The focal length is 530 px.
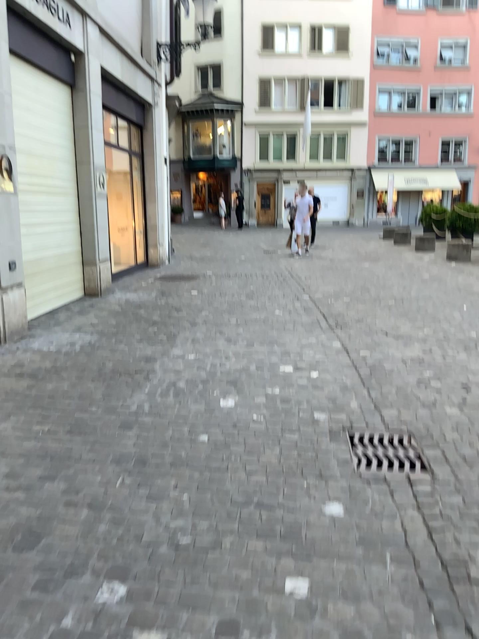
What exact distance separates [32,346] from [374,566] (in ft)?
12.1

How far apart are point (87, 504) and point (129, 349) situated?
8.06 ft

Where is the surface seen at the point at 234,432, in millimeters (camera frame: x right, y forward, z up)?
(-24, 3145, -708)

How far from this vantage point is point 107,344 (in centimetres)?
483

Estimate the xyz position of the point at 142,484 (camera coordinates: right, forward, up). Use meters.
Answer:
(-0.46, 2.51, -0.81)

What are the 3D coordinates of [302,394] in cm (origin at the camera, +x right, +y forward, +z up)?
(45, 379, -59)

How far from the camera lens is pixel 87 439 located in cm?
296

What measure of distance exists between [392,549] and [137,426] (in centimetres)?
164

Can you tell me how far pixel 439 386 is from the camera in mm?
3918

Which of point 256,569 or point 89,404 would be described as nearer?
point 256,569

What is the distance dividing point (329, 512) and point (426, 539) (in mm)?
407

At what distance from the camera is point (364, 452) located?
9.61 feet

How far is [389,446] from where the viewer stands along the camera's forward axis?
2.99m

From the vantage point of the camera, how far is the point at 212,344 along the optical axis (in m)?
4.90

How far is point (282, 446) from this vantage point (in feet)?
9.75

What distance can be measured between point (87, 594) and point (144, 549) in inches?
11.5

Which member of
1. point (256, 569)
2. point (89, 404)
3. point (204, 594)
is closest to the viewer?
point (204, 594)

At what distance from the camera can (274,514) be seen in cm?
228

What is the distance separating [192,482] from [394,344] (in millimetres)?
3002

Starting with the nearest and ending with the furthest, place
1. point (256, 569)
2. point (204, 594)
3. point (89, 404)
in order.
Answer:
point (204, 594) → point (256, 569) → point (89, 404)

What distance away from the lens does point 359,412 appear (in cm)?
350
